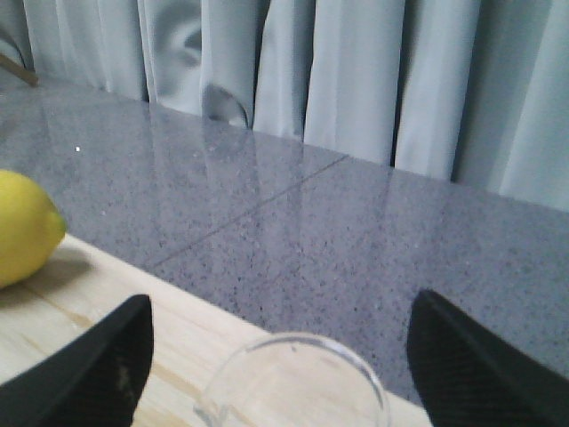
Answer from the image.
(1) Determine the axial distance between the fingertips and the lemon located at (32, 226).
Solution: 114 mm.
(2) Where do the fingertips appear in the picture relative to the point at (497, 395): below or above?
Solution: Above.
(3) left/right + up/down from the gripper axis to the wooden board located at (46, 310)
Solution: Left 126 mm / down 62 mm.
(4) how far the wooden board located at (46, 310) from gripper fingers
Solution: 172 mm.
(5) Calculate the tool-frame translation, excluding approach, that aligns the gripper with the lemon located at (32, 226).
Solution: Left 132 mm / down 20 mm.
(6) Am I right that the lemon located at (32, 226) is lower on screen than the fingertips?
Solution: No.
